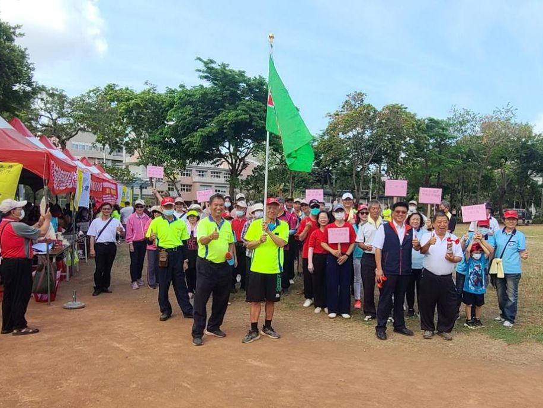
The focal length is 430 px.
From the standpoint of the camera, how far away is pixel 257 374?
4277mm

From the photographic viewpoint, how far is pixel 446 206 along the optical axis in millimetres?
7249

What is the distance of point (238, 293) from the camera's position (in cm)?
813

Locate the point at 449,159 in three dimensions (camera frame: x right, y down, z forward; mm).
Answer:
(14617, -3681, 35344)

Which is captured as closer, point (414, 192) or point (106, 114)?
point (106, 114)

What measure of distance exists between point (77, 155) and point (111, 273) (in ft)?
191

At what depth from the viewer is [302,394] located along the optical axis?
3.86 meters

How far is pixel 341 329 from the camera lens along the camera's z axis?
6022mm

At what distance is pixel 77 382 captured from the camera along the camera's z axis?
3.98 meters

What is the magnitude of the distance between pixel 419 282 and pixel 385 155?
2377cm

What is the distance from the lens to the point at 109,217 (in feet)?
27.1

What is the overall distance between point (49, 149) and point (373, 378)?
10803 millimetres

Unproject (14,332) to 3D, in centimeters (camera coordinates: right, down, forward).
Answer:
(-323, 162, 539)

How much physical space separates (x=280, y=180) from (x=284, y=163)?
133 inches

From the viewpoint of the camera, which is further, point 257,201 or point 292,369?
point 257,201

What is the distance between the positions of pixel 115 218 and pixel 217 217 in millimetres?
3951

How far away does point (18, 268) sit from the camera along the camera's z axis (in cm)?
544

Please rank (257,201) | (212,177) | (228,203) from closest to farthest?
(228,203) < (257,201) < (212,177)

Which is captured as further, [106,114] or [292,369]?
[106,114]

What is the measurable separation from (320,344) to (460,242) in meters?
2.32

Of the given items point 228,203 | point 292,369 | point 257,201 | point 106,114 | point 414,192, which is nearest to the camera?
point 292,369

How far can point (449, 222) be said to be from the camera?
7116 millimetres

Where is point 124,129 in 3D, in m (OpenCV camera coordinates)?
(-8.89, -4.48, 25.84)
